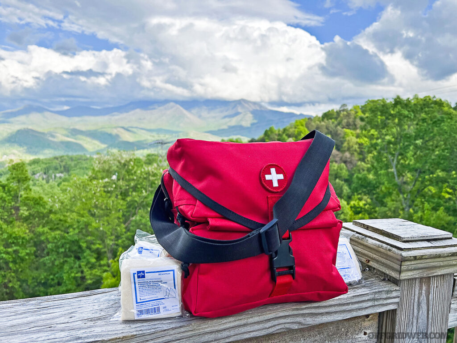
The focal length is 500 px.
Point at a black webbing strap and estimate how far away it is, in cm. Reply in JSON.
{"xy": [260, 230], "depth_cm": 78.2}
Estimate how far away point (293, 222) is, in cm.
81.5
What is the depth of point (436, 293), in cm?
95.2
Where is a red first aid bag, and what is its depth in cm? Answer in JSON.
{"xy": [250, 222], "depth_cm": 80.2}
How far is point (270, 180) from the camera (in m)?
0.823
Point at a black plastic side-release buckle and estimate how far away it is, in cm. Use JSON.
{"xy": [283, 260], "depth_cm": 81.0}
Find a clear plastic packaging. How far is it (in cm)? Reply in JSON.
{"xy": [149, 281], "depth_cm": 79.5}
